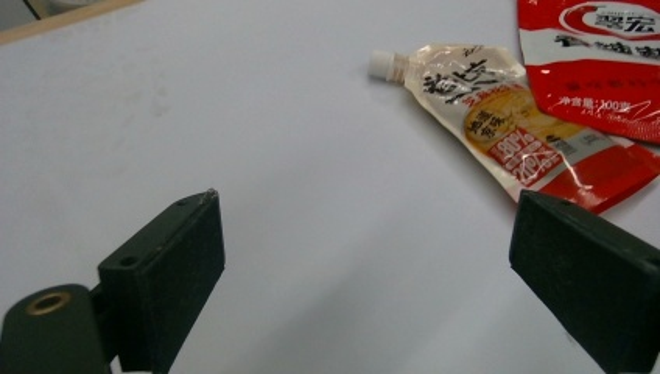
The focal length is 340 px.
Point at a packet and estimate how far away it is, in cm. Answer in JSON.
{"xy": [547, 155], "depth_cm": 17.4}
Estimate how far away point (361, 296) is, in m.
0.153
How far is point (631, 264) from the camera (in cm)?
6.1
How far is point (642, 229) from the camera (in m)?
0.166
